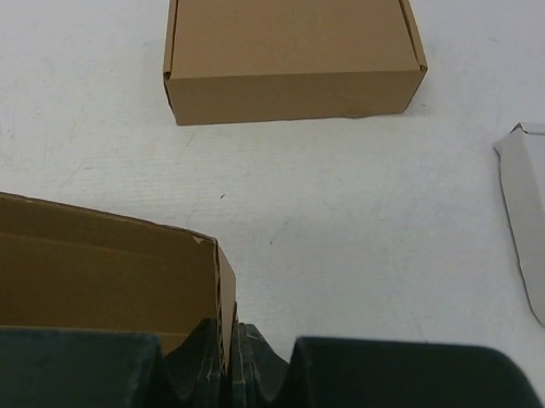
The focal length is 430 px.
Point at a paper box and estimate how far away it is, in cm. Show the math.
Position in the image: (255, 55)
Endpoints: (164, 58), (422, 48)
Size in the image = sqrt((422 - 164)**2 + (58 - 48)**2) = 258 px
Physical size ~ 17.9 cm
Distance = focal length * physical size / size in the image = 430 * 17.9 / 258 = 29.8 cm
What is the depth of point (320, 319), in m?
0.25
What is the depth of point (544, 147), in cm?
27.1
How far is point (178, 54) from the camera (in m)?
0.31
